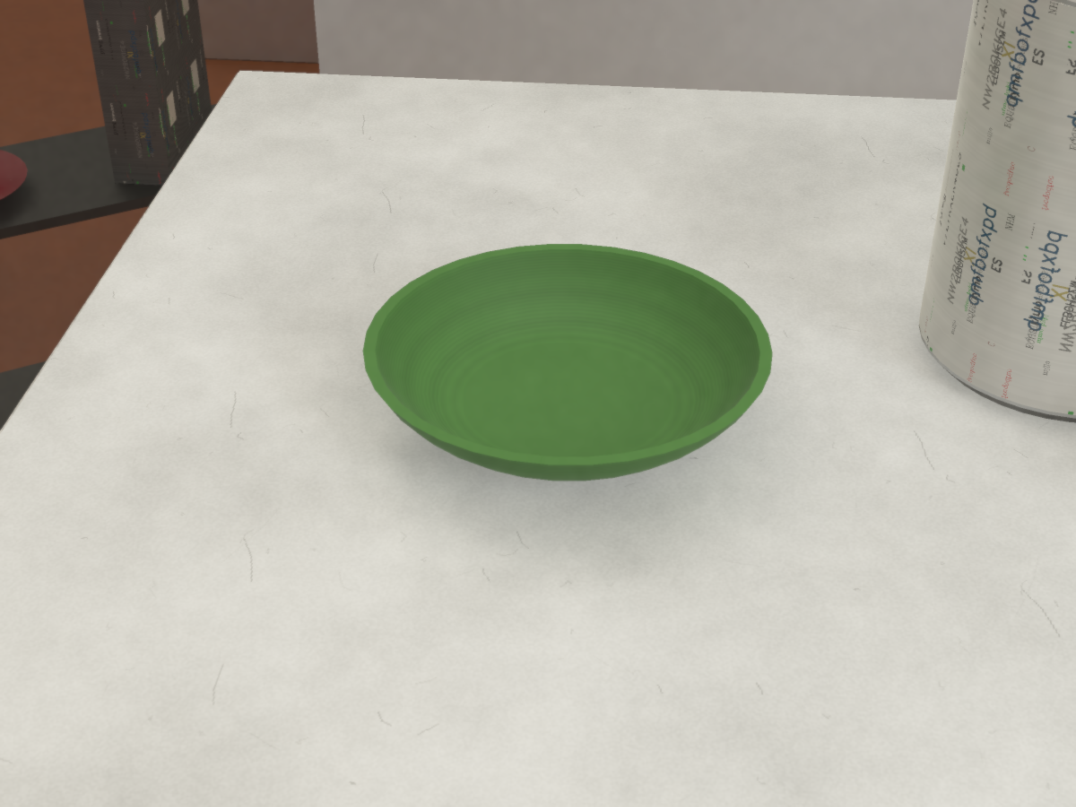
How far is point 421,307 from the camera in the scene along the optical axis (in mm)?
393

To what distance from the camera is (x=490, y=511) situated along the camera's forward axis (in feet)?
1.150

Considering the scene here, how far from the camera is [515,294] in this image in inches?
16.04

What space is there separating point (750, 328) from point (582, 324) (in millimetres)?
50

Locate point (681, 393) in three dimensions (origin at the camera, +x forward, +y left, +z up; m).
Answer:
(0.382, -0.036, 0.003)

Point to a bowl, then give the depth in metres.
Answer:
[568,360], 0.395 metres

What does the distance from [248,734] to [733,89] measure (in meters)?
0.502

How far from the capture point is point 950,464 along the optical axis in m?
0.365

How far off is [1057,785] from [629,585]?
95 mm

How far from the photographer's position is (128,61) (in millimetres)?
1565

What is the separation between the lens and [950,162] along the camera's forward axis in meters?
0.376

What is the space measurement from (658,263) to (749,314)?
1.32 inches

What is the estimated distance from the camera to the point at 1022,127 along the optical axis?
13.58 inches

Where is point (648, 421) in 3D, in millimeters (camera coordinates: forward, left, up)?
(373, -27, -4)

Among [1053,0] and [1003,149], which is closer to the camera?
[1053,0]

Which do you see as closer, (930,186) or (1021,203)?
(1021,203)

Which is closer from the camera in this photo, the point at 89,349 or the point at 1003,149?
the point at 1003,149

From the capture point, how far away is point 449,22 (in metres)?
0.718
